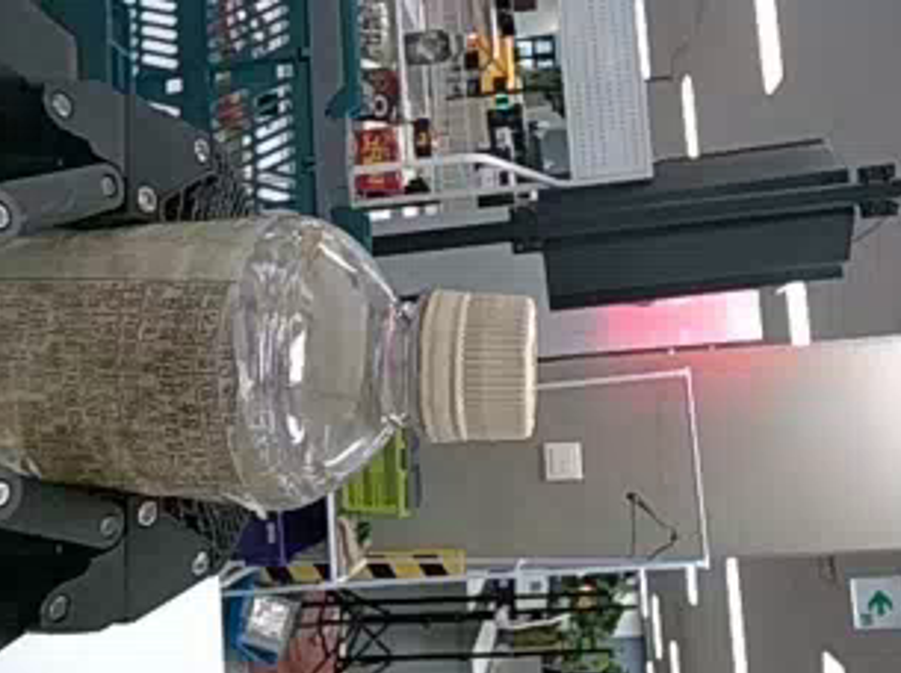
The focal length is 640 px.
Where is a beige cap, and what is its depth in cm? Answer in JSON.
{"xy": [477, 364], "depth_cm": 13.2}
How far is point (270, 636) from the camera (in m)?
2.215
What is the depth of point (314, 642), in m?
2.927
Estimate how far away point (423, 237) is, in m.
1.514
